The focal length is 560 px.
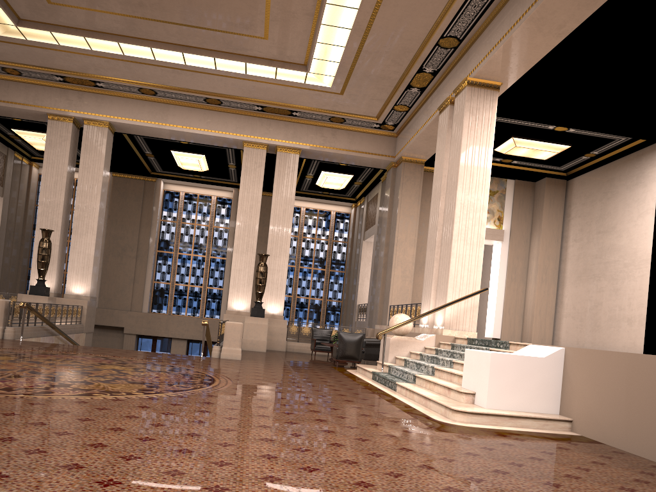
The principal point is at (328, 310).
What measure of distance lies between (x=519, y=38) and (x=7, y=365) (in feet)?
32.2

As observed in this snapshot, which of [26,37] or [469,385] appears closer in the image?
[469,385]

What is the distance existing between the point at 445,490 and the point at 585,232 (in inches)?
615

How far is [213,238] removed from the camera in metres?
24.6

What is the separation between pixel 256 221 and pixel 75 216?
5344 millimetres

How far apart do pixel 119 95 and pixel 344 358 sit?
10.8 m

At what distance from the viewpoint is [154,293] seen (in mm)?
24231

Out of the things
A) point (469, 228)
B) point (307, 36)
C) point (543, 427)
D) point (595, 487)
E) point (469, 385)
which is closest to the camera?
point (595, 487)

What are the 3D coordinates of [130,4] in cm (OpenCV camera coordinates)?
(-428, -664, 1223)

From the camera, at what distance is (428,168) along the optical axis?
1829 centimetres

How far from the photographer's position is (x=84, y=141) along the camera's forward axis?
16876 mm

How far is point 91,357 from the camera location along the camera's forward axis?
31.9ft

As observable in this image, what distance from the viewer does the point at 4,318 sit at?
38.2ft

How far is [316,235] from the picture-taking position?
25.2 m

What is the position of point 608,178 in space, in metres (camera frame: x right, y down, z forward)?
(8.03, -3.78, 16.13)

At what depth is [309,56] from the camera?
13806 millimetres

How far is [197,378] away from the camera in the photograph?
8.17m

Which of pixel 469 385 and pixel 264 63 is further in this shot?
pixel 264 63

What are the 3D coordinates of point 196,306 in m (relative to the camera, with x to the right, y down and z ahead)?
(-5.71, -0.18, 24.47)

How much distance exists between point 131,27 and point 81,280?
7274 mm

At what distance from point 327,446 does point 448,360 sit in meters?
5.23

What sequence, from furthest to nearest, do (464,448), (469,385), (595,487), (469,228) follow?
(469,228), (469,385), (464,448), (595,487)

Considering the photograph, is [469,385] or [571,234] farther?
[571,234]
